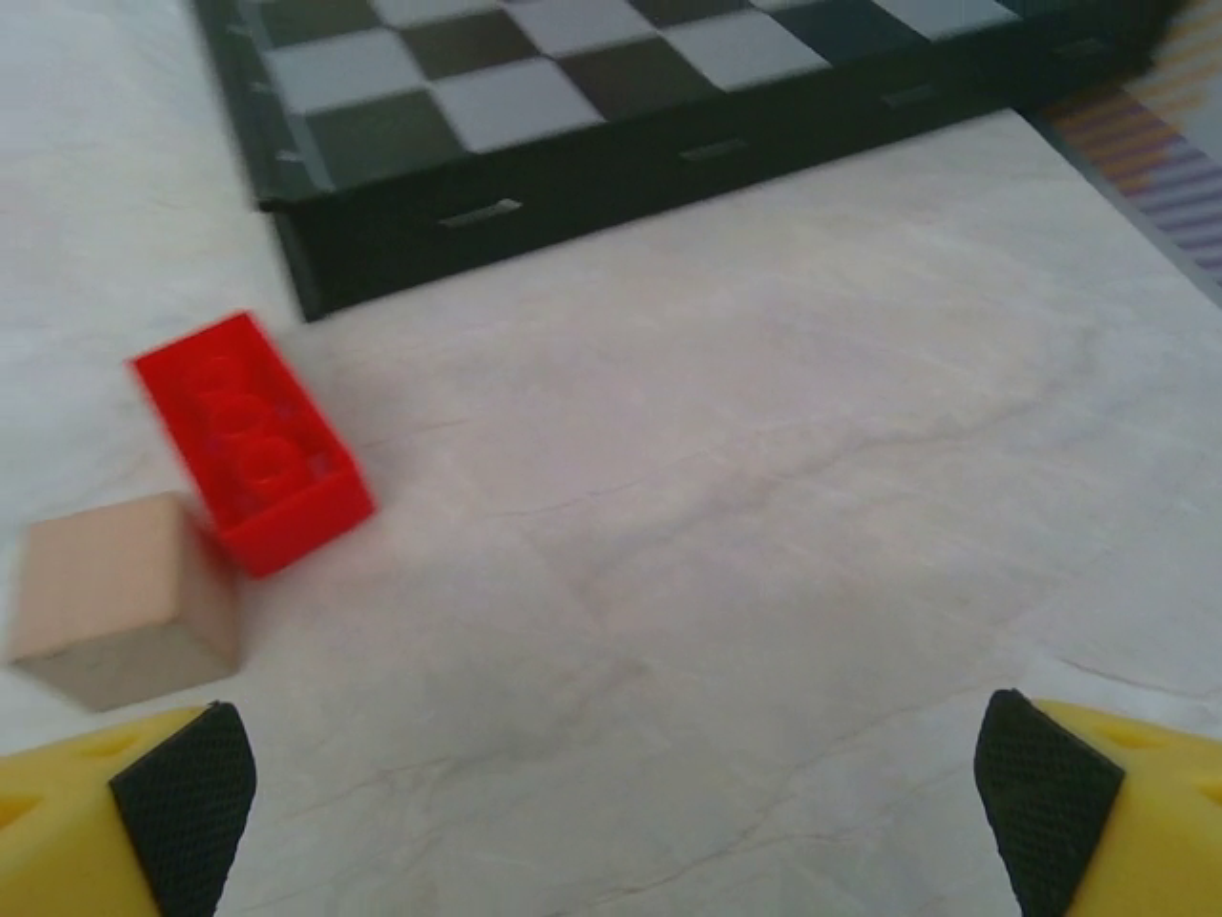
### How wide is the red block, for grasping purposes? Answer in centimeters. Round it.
3 cm

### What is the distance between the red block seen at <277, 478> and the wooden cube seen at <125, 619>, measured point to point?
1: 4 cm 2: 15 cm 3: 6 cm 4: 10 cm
1

